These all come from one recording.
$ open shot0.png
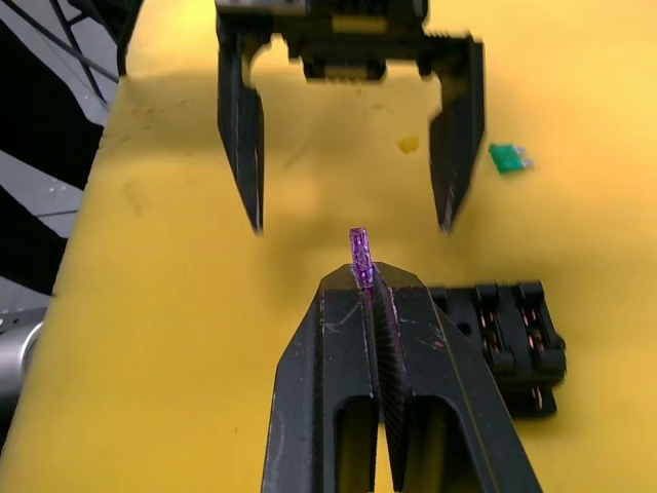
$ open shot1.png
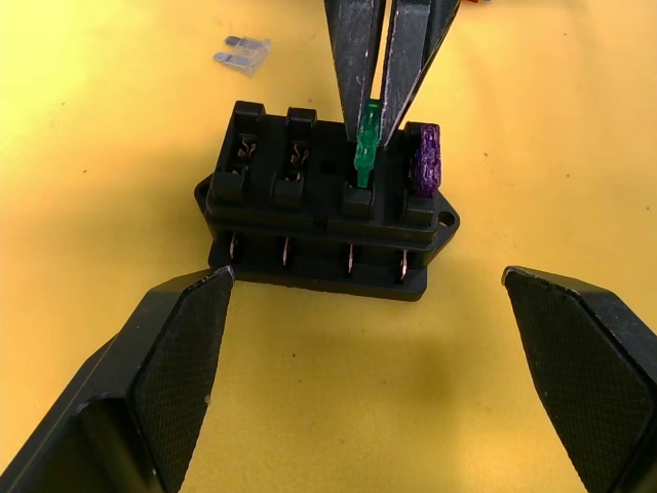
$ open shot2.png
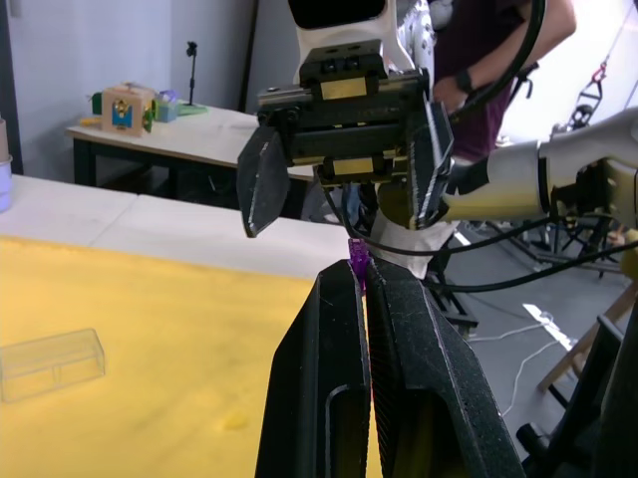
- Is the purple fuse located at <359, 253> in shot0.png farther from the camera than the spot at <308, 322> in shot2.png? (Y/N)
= Y.
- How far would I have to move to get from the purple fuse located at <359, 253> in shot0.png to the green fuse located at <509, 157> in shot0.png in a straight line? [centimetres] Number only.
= 13.6
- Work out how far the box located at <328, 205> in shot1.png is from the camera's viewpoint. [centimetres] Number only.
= 10.6
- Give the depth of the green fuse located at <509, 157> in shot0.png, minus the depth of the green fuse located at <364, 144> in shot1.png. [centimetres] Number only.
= 10.2
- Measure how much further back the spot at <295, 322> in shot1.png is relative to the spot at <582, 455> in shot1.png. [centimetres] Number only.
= 4.9
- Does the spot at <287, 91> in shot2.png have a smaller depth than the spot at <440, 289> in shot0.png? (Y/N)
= N.
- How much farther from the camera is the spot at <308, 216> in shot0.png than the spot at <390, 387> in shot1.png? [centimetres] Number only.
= 8.9
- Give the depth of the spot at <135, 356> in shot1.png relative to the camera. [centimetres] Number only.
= 6.2
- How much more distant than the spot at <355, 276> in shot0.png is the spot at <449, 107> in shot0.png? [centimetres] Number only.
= 7.7
